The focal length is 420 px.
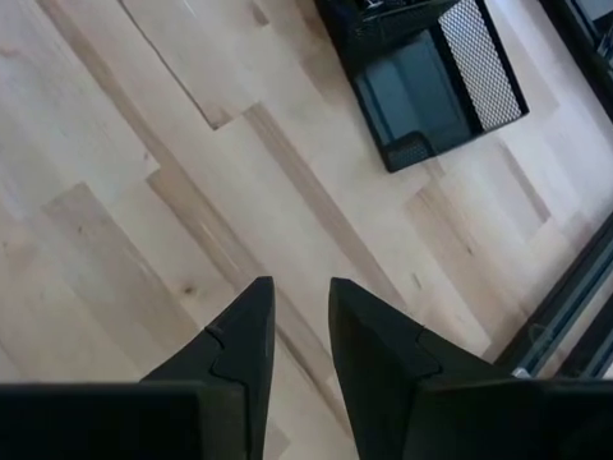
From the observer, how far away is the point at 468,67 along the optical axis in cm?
35.4

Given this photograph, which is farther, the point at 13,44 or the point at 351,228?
the point at 351,228

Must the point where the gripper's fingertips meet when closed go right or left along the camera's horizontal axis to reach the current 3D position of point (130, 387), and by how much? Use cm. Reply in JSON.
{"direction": "left", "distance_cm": 1.6}

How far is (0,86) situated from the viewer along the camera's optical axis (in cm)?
22.8

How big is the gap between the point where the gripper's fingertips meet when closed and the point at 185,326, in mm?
172

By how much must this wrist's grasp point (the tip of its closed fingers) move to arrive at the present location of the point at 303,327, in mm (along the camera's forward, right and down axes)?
(180, -4, 49)

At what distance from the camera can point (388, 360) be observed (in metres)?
0.07

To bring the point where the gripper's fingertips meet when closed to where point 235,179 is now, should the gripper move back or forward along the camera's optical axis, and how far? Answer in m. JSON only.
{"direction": "forward", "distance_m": 0.171}

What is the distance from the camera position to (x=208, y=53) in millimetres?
282

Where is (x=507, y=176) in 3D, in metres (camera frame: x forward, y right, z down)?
(0.385, 0.178, -0.047)

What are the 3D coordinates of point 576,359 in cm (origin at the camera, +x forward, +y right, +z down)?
(37.4, 23.0, 11.1)

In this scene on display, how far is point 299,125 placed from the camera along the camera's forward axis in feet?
1.00

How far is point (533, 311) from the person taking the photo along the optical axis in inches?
14.96

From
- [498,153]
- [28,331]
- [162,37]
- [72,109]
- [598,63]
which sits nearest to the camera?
[28,331]

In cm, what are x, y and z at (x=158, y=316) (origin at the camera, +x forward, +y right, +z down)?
(25.1, -9.2, 5.3)

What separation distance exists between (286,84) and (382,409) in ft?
0.88

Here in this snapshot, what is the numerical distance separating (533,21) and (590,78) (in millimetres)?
85

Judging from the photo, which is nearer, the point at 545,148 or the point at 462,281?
the point at 462,281

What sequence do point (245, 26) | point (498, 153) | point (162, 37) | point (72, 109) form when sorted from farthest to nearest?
point (498, 153), point (245, 26), point (162, 37), point (72, 109)

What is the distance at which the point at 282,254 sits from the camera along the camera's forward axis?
28.9 cm

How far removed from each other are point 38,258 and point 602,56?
0.51 meters

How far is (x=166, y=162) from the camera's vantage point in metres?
0.26

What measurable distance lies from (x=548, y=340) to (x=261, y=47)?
327 mm

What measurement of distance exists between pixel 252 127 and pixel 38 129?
0.440ft

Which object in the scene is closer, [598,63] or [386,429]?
[386,429]

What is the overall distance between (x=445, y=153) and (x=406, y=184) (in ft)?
0.16

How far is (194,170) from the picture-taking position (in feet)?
0.89
